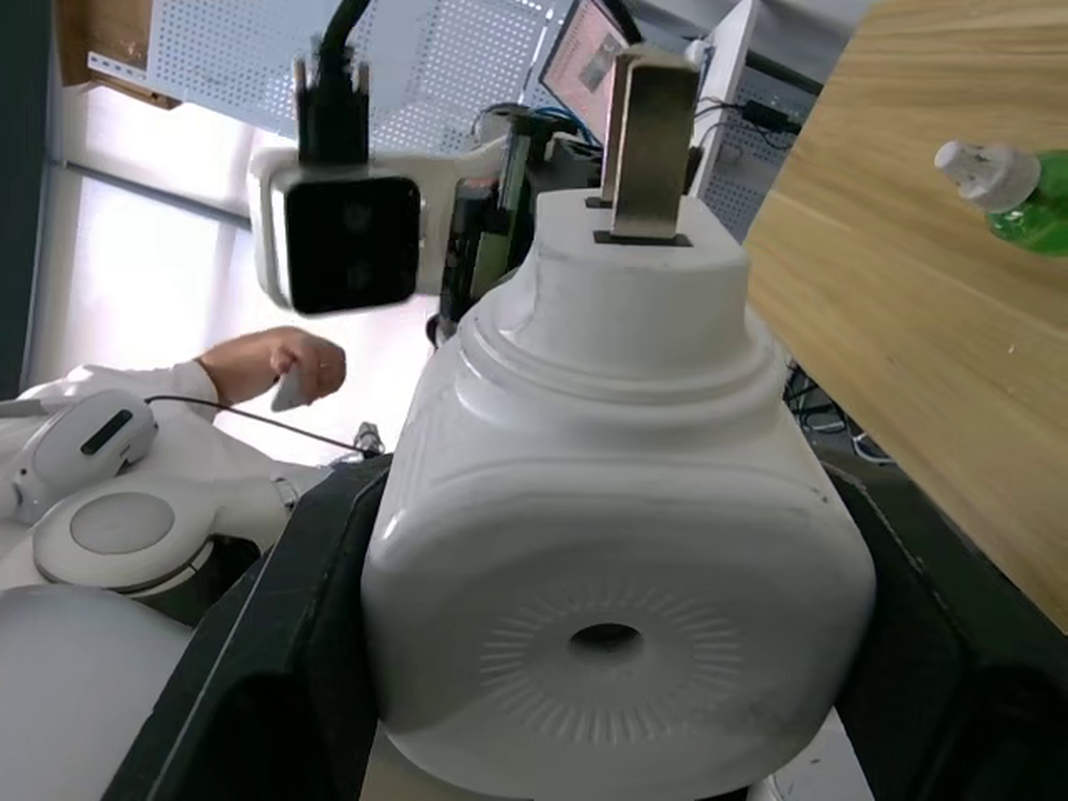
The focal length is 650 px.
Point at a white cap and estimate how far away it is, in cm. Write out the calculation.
Location: (995, 176)
Endpoints: (984, 210), (989, 146)
Span in pixels = √((989 - 984)² + (210 - 146)²) = 64 px
Real span ≈ 2.9 cm
Distance from the camera = focal length · real span / span in pixels = 650 · 2.9 / 64 = 29.5 cm
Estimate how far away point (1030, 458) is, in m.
0.301
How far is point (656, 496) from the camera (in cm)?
6.3
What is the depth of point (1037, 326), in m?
0.318
